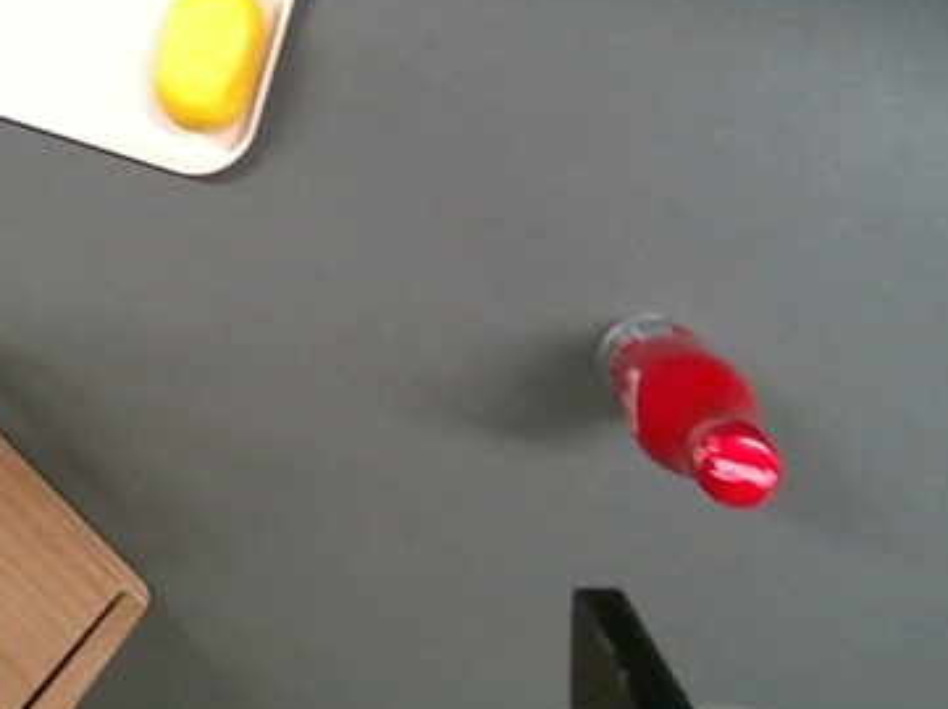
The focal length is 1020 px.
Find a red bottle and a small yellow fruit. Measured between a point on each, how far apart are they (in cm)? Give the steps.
Red bottle: pixel (691, 410), depth ≈ 39.3 cm
Small yellow fruit: pixel (214, 48), depth ≈ 50.2 cm
Difference in the image plane ≈ 25.7 cm
Depth difference = 50.2 − 39.3 = 10.9 cm
Total distance = √(difference in the image plane² + depth difference²) = √(25.7² + 10.9²) = 27.9 cm
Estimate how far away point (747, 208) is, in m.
0.53
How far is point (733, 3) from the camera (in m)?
0.52
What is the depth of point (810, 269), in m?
0.53
